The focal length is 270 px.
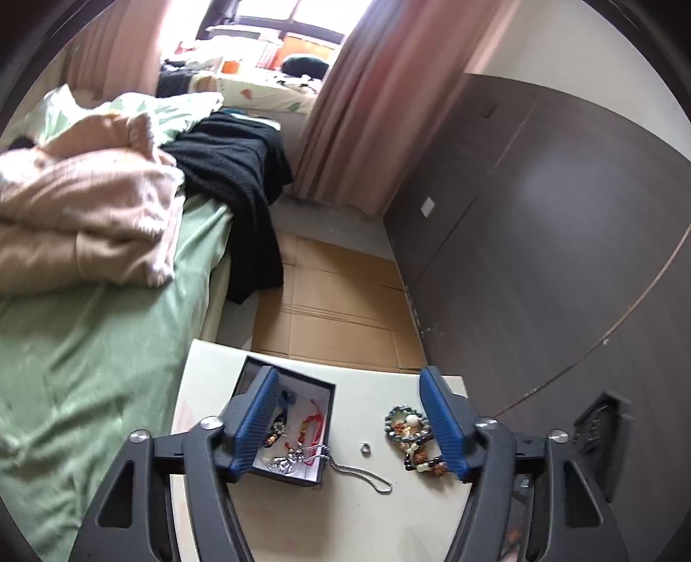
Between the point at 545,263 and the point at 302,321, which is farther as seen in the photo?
the point at 302,321

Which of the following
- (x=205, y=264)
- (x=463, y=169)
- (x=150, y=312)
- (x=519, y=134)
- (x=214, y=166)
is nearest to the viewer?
(x=150, y=312)

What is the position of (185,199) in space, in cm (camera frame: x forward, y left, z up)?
(46.1, 34.4, 21.4)

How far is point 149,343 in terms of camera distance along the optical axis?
26.7 cm

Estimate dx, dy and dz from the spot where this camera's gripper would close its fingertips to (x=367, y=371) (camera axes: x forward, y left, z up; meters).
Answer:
(0.247, -0.029, -0.069)

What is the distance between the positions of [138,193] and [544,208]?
0.997 metres

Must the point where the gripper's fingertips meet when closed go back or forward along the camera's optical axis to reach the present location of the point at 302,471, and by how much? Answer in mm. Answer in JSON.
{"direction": "forward", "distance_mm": 115}

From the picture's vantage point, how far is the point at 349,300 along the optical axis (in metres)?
1.121

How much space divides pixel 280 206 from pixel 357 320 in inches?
31.88

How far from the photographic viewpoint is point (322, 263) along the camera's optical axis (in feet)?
3.996

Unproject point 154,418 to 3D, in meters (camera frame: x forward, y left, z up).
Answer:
(0.218, 0.217, -0.132)

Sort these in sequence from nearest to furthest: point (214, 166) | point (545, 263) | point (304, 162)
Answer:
point (214, 166)
point (545, 263)
point (304, 162)

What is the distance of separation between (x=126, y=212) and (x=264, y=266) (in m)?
0.577

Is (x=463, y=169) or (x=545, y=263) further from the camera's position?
(x=463, y=169)

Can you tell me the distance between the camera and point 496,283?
0.781m

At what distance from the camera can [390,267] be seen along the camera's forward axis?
4.610ft

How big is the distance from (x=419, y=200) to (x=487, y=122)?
22.76 inches

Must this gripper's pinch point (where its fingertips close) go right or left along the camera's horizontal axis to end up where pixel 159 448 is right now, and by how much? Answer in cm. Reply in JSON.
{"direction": "left", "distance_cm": 6.3}

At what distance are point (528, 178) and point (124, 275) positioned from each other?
3.519 feet

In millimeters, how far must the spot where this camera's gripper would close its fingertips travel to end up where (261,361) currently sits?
168

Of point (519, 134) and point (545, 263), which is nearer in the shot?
point (545, 263)

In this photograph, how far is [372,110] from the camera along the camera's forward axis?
3.703ft

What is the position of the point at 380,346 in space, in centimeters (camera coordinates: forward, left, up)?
(101.1, -12.5, -17.9)

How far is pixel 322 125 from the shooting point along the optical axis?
3.784 feet

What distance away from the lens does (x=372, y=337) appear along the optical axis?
1.027 metres

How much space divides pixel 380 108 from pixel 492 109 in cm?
57.8

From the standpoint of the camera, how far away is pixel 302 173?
135.0 cm
